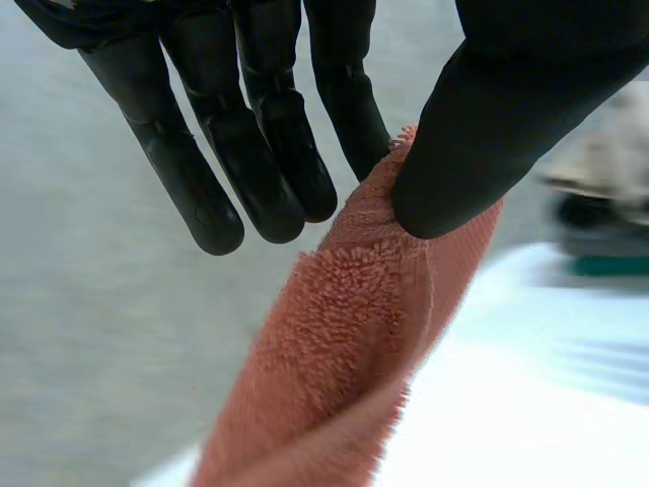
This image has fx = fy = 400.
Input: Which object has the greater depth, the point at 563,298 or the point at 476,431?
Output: point at 563,298
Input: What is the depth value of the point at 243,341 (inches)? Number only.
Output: 24.7
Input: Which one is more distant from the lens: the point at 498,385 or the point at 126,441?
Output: point at 126,441
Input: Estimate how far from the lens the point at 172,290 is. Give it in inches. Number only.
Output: 23.2
